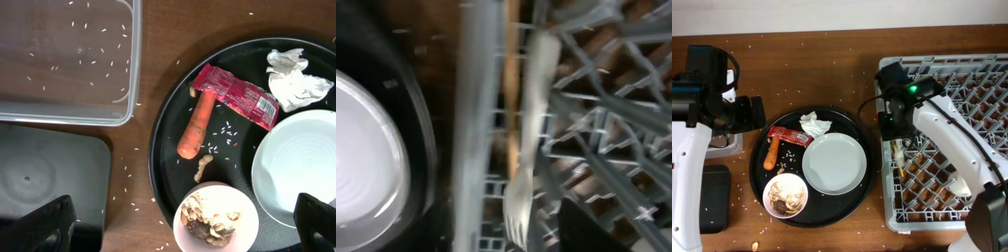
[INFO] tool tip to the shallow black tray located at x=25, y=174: 14.0 inches
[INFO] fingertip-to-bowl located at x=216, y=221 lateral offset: right 1.7 inches
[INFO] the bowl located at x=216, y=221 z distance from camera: 13.3 inches
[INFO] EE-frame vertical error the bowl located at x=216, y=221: down 8.0 inches
